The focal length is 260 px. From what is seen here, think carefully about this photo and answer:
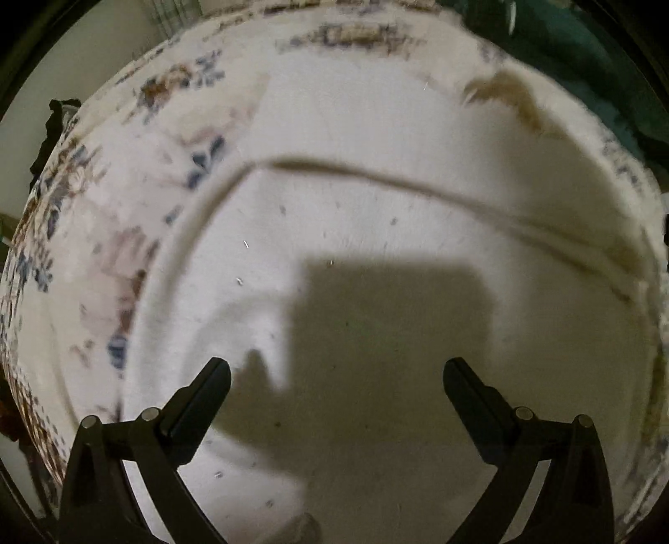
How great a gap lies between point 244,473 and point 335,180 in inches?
7.64

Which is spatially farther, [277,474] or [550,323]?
[550,323]

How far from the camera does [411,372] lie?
127 mm

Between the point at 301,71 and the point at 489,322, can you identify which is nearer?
the point at 489,322

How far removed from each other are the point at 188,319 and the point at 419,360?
0.443ft

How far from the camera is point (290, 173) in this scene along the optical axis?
0.165 m

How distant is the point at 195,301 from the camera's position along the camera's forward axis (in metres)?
0.138

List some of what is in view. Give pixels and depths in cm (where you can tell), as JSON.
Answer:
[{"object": "small cream knit garment", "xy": [376, 260], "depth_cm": 14.5}, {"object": "floral bedsheet", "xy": [125, 268]}, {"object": "dark green cloth", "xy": [586, 62]}]

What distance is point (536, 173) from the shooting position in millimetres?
171

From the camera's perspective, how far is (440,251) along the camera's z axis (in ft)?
0.481

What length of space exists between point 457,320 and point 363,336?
56mm

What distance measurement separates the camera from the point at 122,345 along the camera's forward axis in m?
0.133

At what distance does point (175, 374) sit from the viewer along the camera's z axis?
0.416 feet

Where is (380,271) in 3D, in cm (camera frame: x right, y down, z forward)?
(2.6, -0.6, 14.3)

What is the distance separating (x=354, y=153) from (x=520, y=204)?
0.140 metres

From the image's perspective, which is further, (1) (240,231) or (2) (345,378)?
(1) (240,231)

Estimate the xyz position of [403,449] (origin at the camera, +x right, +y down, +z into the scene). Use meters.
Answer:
(0.037, 0.091, 0.114)

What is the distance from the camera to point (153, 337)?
0.132 metres
